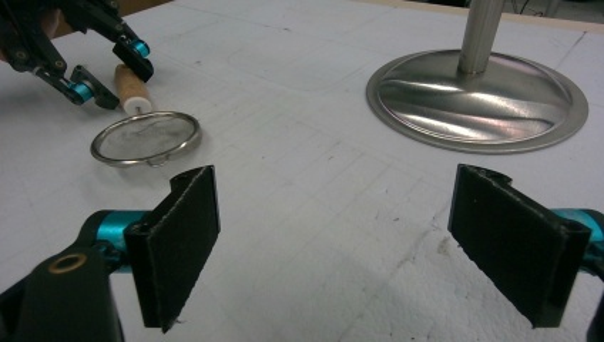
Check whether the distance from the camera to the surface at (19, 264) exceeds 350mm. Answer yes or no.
No.

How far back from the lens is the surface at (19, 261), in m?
~0.165m.

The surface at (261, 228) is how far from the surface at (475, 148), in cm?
~13.2cm.

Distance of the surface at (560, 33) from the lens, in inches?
~11.3in.

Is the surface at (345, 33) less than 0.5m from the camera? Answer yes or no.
Yes.

